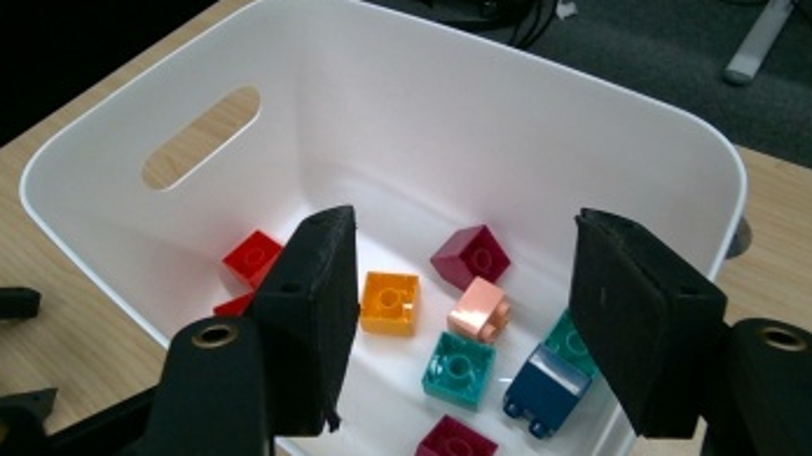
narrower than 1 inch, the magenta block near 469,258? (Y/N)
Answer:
N
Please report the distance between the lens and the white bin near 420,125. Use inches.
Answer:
12.0 inches
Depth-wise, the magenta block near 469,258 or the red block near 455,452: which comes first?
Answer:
the red block
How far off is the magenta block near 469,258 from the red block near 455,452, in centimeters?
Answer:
11.0 centimeters
